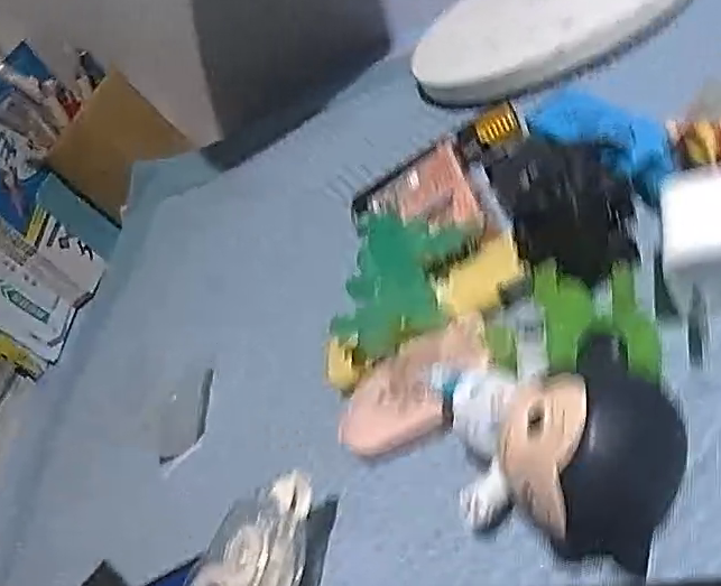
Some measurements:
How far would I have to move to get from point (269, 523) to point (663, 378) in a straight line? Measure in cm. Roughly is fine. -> approx. 12cm
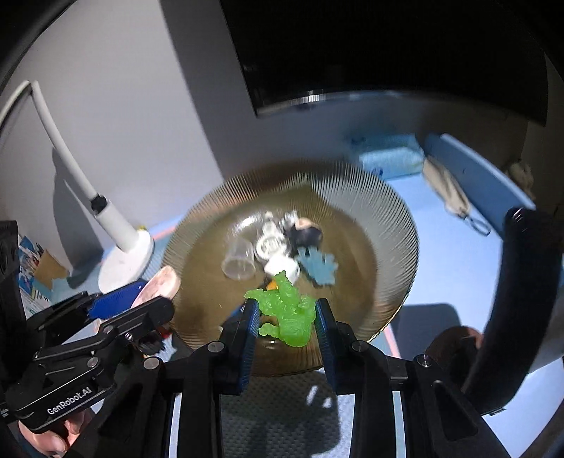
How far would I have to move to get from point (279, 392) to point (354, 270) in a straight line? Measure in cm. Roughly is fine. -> approx. 16cm
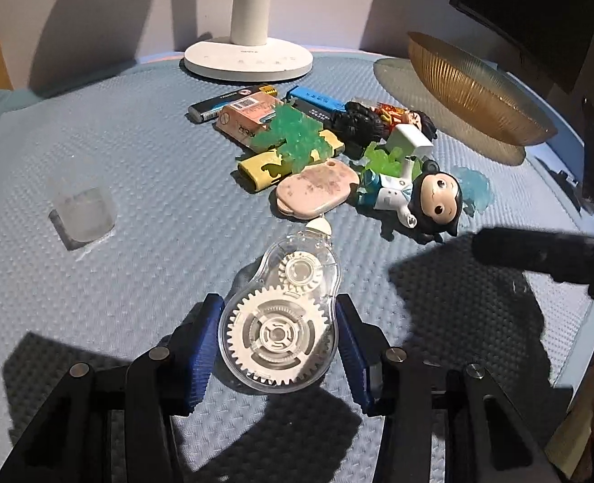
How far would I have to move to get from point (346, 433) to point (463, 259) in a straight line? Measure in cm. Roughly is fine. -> approx. 14cm
